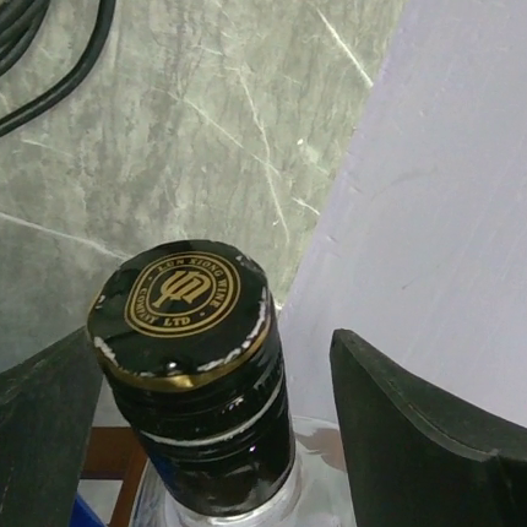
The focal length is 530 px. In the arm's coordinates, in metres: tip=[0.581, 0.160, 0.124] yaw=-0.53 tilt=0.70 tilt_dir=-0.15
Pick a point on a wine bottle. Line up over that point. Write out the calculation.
Wine bottle: at (244, 509)
Where the gripper would land: (55, 196)
Gap right in the image ≈ -0.027 m (measured in the arm's xy plane; from this camera angle, the point appears right of the landing spot)
Gap up in the image ≈ 0.007 m (measured in the arm's xy plane; from this camera angle, the point appears below the landing spot)
Image right, in the arm's axes = (cos(yaw), sin(yaw)) = (cos(-0.53), sin(-0.53)) = (0.863, -0.506)
Image up, in the arm's axes = (-sin(yaw), cos(yaw)) = (0.506, 0.863)
Move = gap right × image right + gap up × image up = -0.027 × (0.863, -0.506) + 0.007 × (0.506, 0.863) = (-0.020, 0.020) m
Target = tip + move = (0.581, 0.160) + (-0.020, 0.020) = (0.561, 0.180) m
Distance to move = √((-0.020)² + 0.020²) = 0.028 m
Lined up before the move (within 0.02 m)? 0.028 ≥ 0.02, so no
